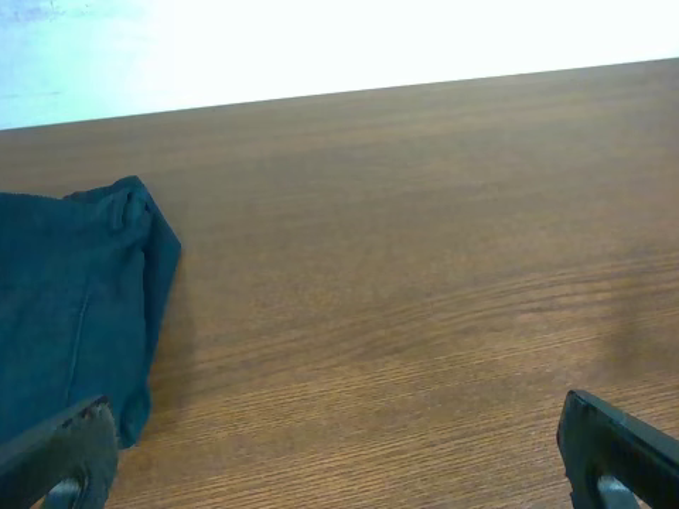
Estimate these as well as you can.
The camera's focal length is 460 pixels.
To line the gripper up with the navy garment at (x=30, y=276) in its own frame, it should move 19.8 cm to the left and 6.8 cm down.
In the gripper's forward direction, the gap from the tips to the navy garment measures 18.4 cm.
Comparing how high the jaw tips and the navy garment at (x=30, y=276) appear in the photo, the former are lower.
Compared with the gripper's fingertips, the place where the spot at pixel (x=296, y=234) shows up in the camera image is higher.
